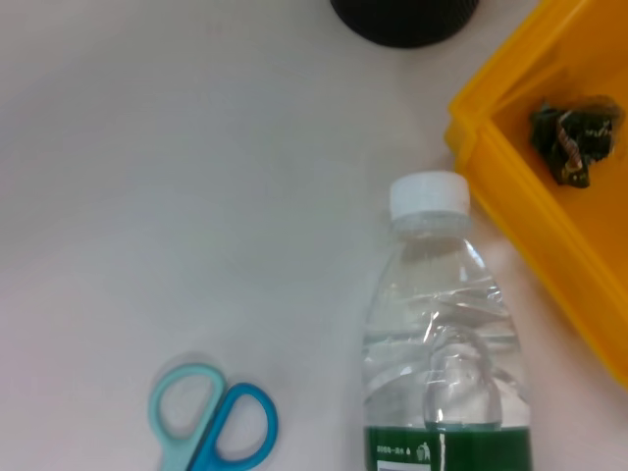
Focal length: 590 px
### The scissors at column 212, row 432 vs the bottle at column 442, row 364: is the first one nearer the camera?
Nope

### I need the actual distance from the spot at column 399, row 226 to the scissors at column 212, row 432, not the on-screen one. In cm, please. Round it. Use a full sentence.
In the real scene, the spot at column 399, row 226 and the scissors at column 212, row 432 are separated by 11 cm, point to point.

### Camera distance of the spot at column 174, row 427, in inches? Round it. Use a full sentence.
The z-distance from the camera to the spot at column 174, row 427 is 10 in.

